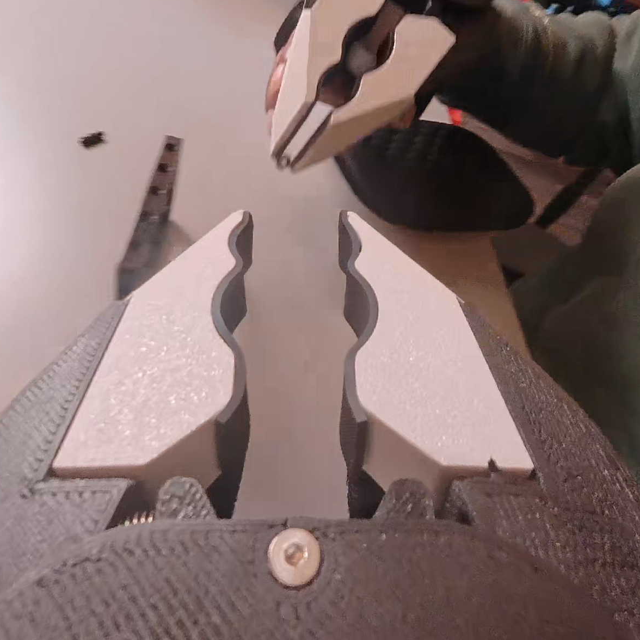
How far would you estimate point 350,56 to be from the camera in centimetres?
20.2

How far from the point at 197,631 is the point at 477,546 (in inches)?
1.26

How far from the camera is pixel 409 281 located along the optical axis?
0.334ft

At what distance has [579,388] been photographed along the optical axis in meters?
0.271

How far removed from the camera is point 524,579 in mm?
55

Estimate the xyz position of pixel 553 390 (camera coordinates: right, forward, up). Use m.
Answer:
(0.040, 0.080, -0.011)

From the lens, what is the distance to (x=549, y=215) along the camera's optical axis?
83.6 centimetres

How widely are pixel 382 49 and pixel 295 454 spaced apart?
18.8cm

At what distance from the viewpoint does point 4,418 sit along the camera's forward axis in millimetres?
70

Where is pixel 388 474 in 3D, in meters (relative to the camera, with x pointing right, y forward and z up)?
(0.011, 0.076, -0.024)

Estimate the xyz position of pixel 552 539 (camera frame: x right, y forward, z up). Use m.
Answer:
(0.029, 0.062, -0.027)

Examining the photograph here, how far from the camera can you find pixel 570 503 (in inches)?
2.58

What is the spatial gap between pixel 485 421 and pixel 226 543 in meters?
0.043

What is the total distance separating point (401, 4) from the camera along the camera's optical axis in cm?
19.9

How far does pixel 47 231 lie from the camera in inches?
8.22
